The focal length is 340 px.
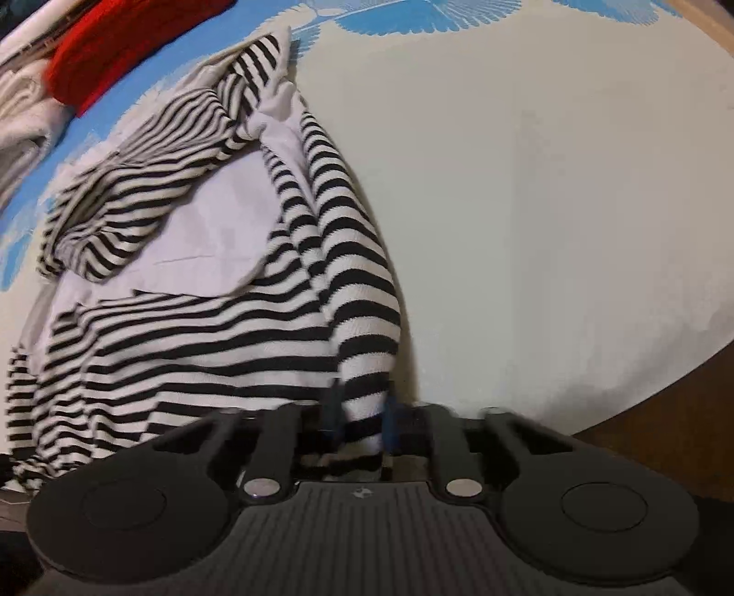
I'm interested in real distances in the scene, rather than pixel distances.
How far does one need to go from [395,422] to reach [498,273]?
0.13 m

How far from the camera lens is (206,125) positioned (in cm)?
27.3

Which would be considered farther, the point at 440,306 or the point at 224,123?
the point at 224,123

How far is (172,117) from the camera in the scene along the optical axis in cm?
27.8

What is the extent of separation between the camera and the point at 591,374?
0.523 ft

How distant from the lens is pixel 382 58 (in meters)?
0.29

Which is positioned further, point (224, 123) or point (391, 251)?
point (224, 123)

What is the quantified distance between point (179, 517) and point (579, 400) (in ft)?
0.62

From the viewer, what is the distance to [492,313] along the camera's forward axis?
186 mm

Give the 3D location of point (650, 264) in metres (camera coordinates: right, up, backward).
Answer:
(0.186, 0.028, -0.165)

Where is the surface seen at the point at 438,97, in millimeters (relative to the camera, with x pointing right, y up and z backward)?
(62, 179, -248)

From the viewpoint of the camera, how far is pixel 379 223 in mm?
221

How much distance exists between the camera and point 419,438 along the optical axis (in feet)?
0.29

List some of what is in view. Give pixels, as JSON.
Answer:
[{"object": "red garment", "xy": [114, 50]}]

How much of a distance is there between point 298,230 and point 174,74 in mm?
566

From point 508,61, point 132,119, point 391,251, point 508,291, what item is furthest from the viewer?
point 132,119

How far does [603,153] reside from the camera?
0.642 feet

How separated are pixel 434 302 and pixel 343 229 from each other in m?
0.07
